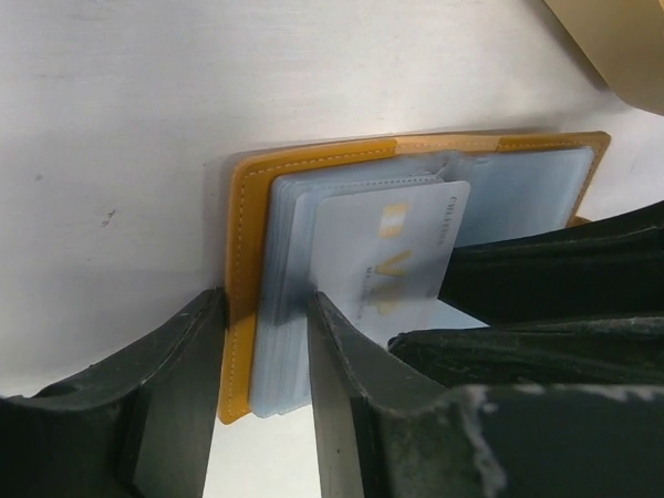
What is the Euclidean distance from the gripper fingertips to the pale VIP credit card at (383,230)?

42 mm.

